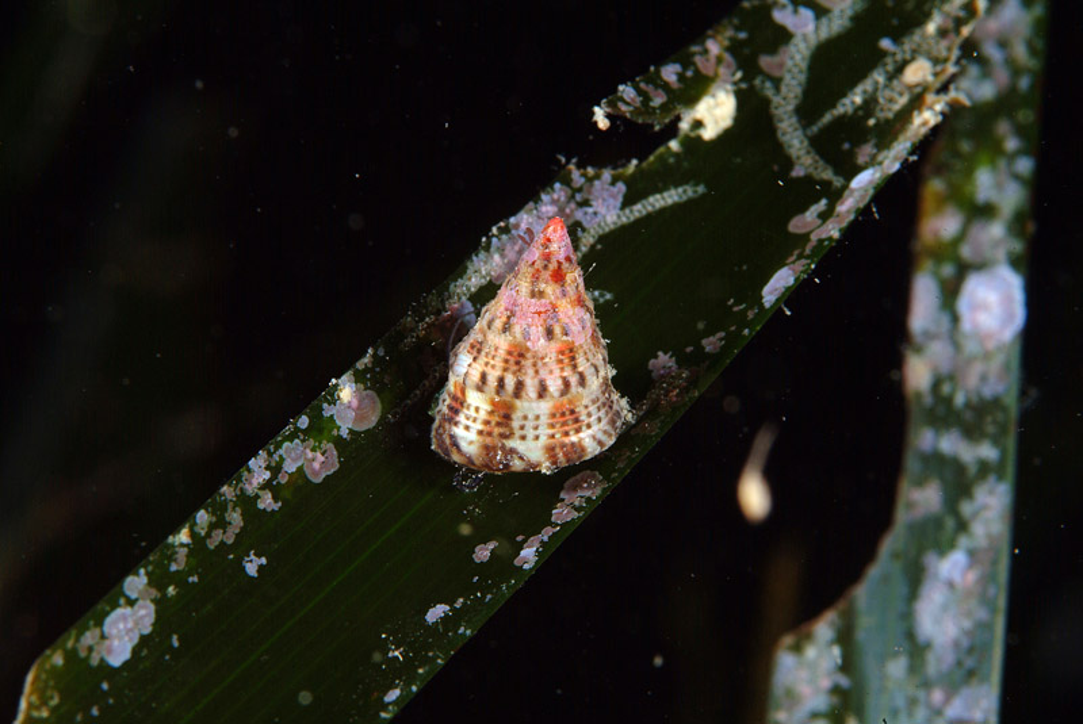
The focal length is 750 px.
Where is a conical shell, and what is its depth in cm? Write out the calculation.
Pixel: (532, 372)
Opposite edges: (505, 470), (562, 221)
Apparent size = √((562 - 505)² + (470 - 221)²) = 255 px
Actual size ≈ 1.1 cm
Depth = focal length · actual size / apparent size = 750 · 1.1 / 255 = 3.2 cm
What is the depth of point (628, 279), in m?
0.03
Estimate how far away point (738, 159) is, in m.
0.03
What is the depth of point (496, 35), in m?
0.04
